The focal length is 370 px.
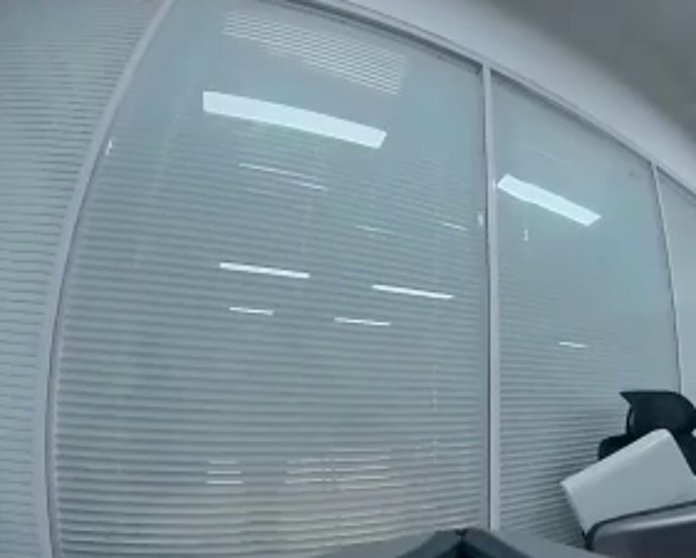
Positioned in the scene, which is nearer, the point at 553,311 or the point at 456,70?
the point at 553,311

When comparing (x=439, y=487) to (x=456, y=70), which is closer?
(x=439, y=487)

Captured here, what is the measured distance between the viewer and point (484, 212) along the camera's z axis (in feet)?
3.655

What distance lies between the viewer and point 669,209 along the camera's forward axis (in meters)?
1.493

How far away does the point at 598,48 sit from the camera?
169.5 centimetres

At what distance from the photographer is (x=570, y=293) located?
3.682 feet

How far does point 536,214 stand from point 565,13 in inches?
57.66

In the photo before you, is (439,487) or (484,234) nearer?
(439,487)

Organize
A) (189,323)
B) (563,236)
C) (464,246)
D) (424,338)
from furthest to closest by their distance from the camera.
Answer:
(563,236)
(464,246)
(424,338)
(189,323)

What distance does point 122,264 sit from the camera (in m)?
0.834

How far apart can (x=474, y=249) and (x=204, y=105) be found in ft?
2.736

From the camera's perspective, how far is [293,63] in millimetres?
1095

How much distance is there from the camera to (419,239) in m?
1.026

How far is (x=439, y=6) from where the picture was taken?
53.63 inches

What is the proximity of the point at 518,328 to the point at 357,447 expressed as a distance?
588 millimetres

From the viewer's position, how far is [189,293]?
0.850 m

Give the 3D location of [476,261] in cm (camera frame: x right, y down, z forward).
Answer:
(36.9, -5.9, 105.2)

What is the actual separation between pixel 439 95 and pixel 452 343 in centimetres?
83.0

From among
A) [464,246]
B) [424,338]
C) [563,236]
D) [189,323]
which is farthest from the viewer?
[563,236]

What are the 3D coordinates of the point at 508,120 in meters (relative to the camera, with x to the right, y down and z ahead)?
(0.556, -0.606, 1.270)

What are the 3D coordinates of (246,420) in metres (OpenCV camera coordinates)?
(-0.231, 0.298, 0.796)

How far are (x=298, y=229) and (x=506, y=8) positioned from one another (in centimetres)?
151.0

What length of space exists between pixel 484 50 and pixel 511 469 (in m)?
1.541
